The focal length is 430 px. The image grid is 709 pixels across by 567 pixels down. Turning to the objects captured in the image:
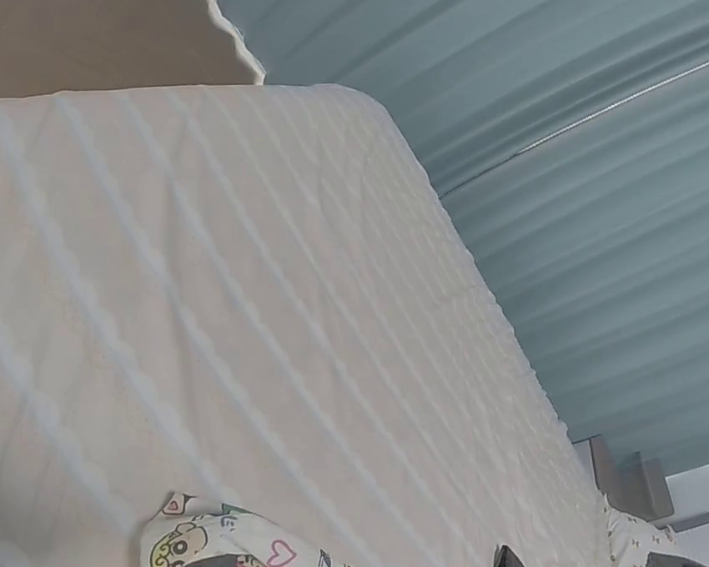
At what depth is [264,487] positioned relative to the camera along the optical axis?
364 mm

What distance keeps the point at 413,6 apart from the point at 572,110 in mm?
603

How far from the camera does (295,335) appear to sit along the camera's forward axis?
0.50 meters

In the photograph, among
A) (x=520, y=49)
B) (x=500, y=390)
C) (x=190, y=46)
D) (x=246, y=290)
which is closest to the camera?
(x=246, y=290)

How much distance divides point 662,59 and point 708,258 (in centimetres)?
69.9

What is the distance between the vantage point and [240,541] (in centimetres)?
26.2

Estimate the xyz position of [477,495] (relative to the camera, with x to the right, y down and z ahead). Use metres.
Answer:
(0.198, 0.353, 0.643)

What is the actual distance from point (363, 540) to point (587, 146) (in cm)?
132.0

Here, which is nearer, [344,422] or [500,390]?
[344,422]

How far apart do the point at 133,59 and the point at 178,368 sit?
117.4 centimetres

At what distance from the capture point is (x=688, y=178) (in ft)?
3.76

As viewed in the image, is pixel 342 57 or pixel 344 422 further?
pixel 342 57

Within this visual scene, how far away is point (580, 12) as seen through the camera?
110.0 centimetres

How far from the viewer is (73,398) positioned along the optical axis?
27.9cm

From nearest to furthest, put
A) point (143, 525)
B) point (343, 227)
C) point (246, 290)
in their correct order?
point (143, 525)
point (246, 290)
point (343, 227)

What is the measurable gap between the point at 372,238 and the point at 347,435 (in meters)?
0.38

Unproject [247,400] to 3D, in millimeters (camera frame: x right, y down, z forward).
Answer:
(-104, 108, 402)

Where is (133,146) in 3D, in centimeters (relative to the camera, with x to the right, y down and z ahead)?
(-23.0, -14.4, 43.1)

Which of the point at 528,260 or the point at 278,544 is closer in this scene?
the point at 278,544

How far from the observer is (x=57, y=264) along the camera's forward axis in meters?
0.32

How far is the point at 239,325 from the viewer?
1.442 feet

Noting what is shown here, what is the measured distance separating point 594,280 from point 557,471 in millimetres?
710

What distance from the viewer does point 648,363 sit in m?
1.42
